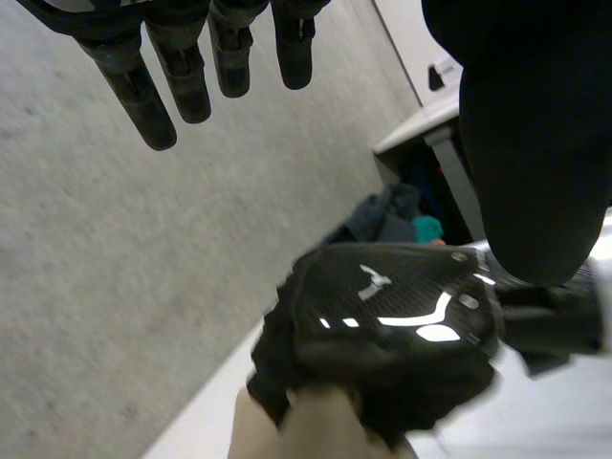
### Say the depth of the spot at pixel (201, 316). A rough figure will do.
0.79 metres

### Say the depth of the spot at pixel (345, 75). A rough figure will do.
1.75 metres

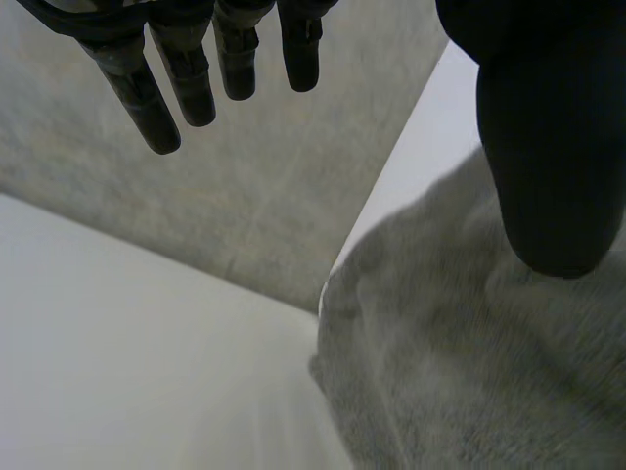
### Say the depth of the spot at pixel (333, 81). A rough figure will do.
0.50 metres

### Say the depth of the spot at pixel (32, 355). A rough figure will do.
0.27 metres

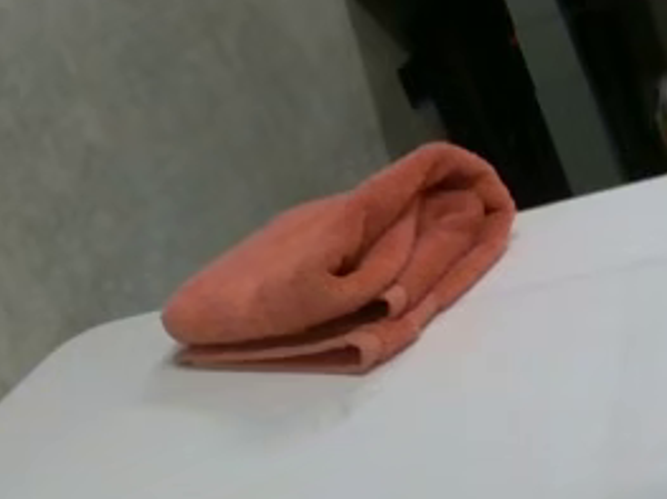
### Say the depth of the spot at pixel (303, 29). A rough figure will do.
1.54 metres

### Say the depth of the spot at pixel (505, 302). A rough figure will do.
0.61 metres

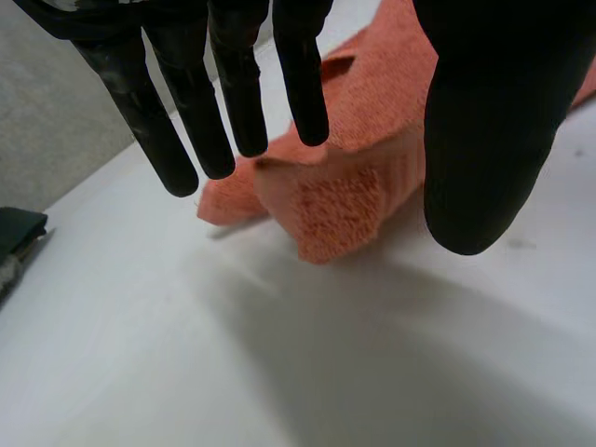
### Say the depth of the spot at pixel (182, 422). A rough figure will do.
0.17 metres

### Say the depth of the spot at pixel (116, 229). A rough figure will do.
0.36 metres

